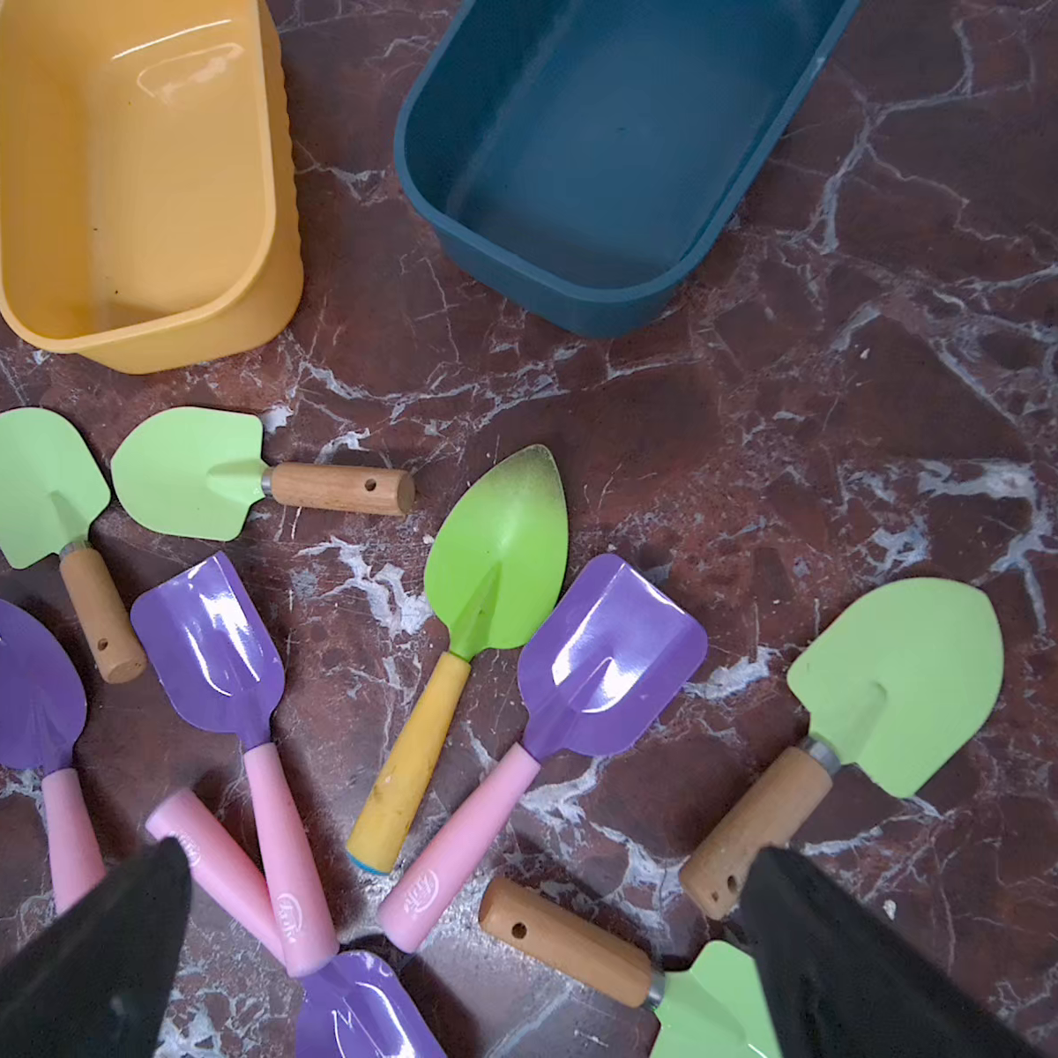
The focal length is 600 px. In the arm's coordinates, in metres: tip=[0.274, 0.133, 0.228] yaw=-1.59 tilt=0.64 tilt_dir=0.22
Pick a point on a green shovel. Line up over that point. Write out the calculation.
Green shovel: at (502, 541)
Spot straight below the gripper: (538, 711)
Offset right in the image ≈ -0.019 m
Offset up in the image ≈ 0.082 m
Image right, in the arm's axes = (cos(yaw), sin(yaw)) = (cos(-1.59), sin(-1.59)) = (-0.019, -1.000)
Image up, in the arm's axes = (-sin(yaw), cos(yaw)) = (1.000, -0.019)
Move = offset right · image right + offset up · image up = -0.019 · (-0.019, -1.000) + 0.082 · (1.000, -0.019) = (0.082, 0.017) m
Target = tip + move = (0.274, 0.133) + (0.082, 0.017) = (0.356, 0.150) m
Distance to move = √(0.082² + 0.017²) = 0.084 m
Lined up before moving (within 0.02 m)? 0.084 ≥ 0.02, so no
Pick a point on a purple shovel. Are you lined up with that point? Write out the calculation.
Purple shovel: at (619, 644)
Spot straight below the gripper: (538, 711)
Offset right in the image ≈ 0.040 m
Offset up in the image ≈ 0.032 m
Image right, in the arm's axes = (cos(yaw), sin(yaw)) = (cos(-1.59), sin(-1.59)) = (-0.019, -1.000)
Image up, in the arm's axes = (-sin(yaw), cos(yaw)) = (1.000, -0.019)
Move = offset right · image right + offset up · image up = 0.040 · (-0.019, -1.000) + 0.032 · (1.000, -0.019) = (0.031, -0.041) m
Target = tip + move = (0.274, 0.133) + (0.031, -0.041) = (0.305, 0.092) m
Distance to move = √(0.031² + (-0.041)²) = 0.051 m
Lined up (within 0.02 m)? 0.051 ≥ 0.02, so no
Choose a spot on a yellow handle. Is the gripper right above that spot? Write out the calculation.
Yellow handle: at (396, 795)
Spot straight below the gripper: (538, 711)
Offset right in the image ≈ -0.066 m
Offset up in the image ≈ -0.035 m
Image right, in the arm's axes = (cos(yaw), sin(yaw)) = (cos(-1.59), sin(-1.59)) = (-0.019, -1.000)
Image up, in the arm's axes = (-sin(yaw), cos(yaw)) = (1.000, -0.019)
Move = offset right · image right + offset up · image up = -0.066 · (-0.019, -1.000) + (-0.035) · (1.000, -0.019) = (-0.034, 0.067) m
Target = tip + move = (0.274, 0.133) + (-0.034, 0.067) = (0.240, 0.200) m
Distance to move = √((-0.034)² + 0.067²) = 0.075 m
Lined up (within 0.02 m)? 0.075 ≥ 0.02, so no
